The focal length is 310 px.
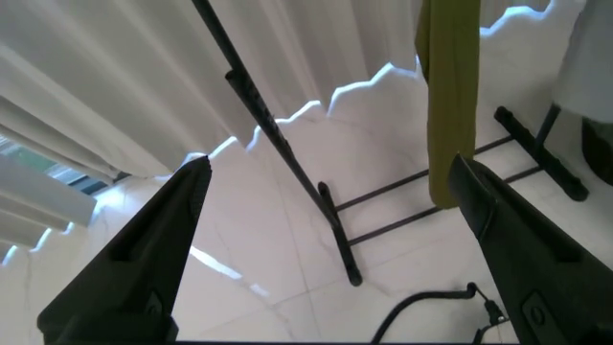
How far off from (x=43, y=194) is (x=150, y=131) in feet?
1.838

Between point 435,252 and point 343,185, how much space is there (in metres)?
0.413

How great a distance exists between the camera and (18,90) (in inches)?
42.38

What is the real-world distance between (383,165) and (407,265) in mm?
397

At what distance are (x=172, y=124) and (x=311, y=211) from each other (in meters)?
0.723

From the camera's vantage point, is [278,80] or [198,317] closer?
[198,317]

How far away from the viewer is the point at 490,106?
1.200 metres

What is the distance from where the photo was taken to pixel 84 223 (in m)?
1.543

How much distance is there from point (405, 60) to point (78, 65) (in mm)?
1281

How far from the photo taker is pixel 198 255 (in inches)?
50.05

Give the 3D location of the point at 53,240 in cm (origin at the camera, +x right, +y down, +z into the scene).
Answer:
(-129.6, 33.8, 158.2)

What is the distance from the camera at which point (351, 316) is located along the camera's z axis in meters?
0.987

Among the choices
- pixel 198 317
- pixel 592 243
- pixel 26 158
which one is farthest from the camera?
pixel 26 158

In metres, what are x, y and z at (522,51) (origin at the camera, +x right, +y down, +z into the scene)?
(0.901, -0.511, 1.278)

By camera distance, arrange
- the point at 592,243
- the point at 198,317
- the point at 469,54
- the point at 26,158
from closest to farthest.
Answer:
the point at 469,54
the point at 592,243
the point at 198,317
the point at 26,158

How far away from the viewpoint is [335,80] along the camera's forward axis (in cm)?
143.6

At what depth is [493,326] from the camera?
84.9 cm

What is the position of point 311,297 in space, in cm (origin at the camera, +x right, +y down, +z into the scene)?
(2.3, 41.7, 105.4)

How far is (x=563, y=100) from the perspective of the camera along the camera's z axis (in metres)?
0.686

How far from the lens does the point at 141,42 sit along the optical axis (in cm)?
106.8

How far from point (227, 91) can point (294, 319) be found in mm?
929

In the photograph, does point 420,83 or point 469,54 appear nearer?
point 469,54
